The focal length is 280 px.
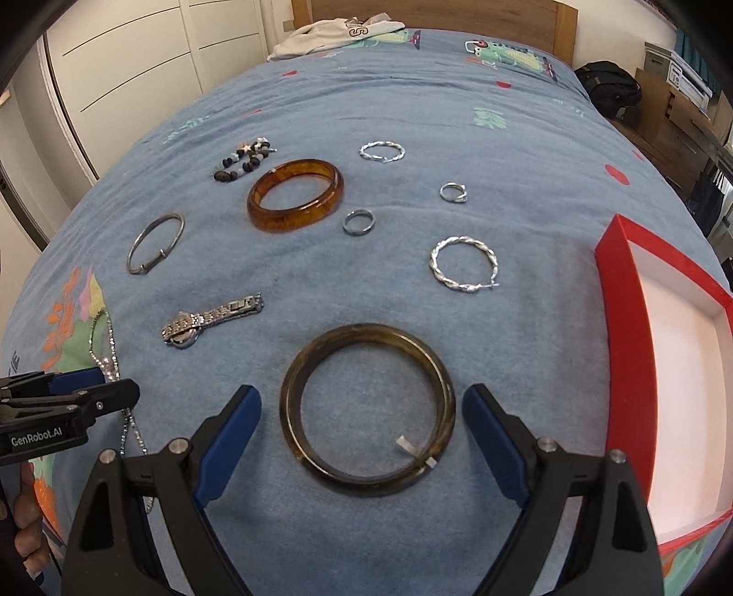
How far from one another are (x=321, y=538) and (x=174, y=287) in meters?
0.180

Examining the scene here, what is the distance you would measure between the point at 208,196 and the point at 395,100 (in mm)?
289

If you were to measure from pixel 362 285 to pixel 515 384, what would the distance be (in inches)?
3.67

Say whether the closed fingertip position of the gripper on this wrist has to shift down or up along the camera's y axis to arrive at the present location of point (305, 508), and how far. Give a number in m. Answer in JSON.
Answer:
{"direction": "down", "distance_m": 0.048}

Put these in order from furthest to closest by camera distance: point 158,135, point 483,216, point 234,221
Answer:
point 158,135 > point 234,221 > point 483,216

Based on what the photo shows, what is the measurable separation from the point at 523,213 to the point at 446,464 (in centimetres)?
17.6

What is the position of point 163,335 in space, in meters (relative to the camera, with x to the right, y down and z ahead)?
(-0.128, 0.017, 0.148)

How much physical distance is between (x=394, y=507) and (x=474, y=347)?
0.265 ft

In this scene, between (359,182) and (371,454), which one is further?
(359,182)

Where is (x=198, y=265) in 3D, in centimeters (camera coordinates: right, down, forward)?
(-11.7, -3.1, 17.5)

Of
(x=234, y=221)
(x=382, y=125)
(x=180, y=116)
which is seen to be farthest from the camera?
(x=180, y=116)

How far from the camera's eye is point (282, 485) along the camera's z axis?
10.3 centimetres

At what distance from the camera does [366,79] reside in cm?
39.9

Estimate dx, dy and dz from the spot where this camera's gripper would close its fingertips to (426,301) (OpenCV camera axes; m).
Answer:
(0.032, -0.040, 0.012)

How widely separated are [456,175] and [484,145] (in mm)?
86

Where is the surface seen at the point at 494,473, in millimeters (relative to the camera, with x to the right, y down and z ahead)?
(44, 55, 75)

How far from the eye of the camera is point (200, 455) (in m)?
0.064

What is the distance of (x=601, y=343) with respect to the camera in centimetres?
11.8

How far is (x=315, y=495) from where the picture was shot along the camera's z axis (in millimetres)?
99

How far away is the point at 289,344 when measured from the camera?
13.8 cm

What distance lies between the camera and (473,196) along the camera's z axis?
18.5 cm

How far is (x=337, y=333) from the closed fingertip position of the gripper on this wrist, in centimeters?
2.8

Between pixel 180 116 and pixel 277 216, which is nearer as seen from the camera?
pixel 277 216

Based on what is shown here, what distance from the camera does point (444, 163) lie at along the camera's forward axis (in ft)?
0.692

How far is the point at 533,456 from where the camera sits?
2.46 inches

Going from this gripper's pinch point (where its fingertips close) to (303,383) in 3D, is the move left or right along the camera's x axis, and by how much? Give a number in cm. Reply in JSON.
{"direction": "left", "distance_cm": 2.8}
